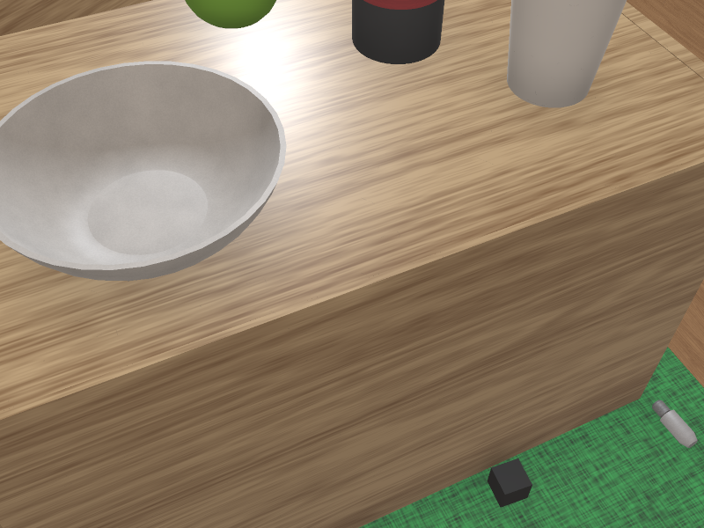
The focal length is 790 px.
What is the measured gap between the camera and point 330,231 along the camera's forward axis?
0.420m

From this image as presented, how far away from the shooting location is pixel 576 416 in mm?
666

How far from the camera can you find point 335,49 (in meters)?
0.527

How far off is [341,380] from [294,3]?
10.96 inches

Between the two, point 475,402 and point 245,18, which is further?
point 475,402

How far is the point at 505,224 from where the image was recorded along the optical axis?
423 millimetres

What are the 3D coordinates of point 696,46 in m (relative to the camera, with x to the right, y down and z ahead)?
(0.999, -0.632, 2.297)

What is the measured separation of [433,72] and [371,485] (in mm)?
295

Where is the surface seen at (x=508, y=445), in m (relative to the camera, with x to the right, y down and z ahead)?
(0.127, 0.148, 0.643)

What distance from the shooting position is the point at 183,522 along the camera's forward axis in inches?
19.30

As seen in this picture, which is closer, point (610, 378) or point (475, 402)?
point (475, 402)

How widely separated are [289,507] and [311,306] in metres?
0.214

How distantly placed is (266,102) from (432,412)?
241 millimetres

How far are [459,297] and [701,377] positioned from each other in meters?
1.303

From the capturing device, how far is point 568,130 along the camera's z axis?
1.554 feet

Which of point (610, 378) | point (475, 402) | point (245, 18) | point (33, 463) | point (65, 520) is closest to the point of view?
point (33, 463)

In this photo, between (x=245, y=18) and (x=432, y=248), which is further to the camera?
(x=245, y=18)

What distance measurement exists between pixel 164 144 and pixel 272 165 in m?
0.084

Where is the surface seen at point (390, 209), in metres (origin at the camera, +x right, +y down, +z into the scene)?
(0.021, -0.029, 0.431)

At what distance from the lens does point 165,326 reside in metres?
0.379

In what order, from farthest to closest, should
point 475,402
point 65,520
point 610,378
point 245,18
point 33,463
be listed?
point 610,378 > point 475,402 > point 245,18 > point 65,520 > point 33,463

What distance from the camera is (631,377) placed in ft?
2.157

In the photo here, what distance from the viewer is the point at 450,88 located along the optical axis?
1.641ft
